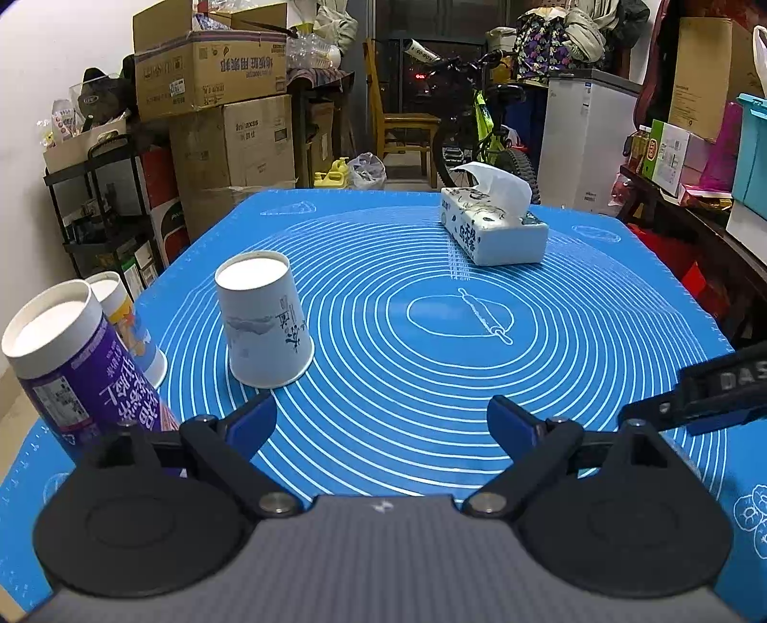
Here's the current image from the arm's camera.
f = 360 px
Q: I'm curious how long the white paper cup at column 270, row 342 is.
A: 96 mm.
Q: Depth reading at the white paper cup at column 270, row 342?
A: 224 mm.
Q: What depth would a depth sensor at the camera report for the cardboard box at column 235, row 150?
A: 900 mm.
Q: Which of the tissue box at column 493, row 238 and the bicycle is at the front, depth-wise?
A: The tissue box.
